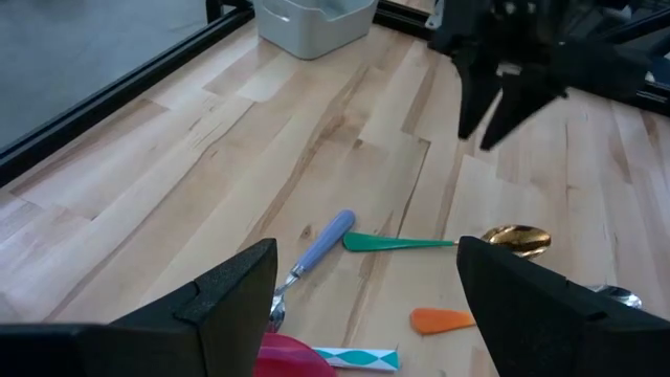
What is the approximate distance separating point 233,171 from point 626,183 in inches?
19.53

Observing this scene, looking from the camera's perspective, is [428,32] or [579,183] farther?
[428,32]

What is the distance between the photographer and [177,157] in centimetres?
37.0

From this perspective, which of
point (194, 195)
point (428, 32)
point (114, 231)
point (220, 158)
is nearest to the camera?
point (114, 231)

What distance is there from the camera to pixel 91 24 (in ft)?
6.988

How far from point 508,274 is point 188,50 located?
531 mm

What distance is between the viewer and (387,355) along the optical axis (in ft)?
0.843

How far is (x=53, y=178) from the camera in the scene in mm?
332

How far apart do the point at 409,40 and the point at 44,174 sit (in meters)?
0.573

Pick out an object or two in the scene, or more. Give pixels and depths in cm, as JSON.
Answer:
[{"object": "blue-handled spoon", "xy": [318, 243], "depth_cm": 31.3}, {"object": "striped stick", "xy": [356, 359], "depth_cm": 25.2}]

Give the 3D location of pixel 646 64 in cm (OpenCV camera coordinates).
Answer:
(21.3, -8.8, 23.2)

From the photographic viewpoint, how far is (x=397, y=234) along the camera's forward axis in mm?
343

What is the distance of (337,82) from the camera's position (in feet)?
1.648

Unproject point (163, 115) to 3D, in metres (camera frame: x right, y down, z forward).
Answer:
(-0.211, -0.093, 0.409)

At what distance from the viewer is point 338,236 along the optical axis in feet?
1.067

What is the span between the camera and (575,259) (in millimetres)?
351

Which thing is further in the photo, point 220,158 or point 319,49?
point 319,49

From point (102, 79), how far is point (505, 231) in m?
2.147
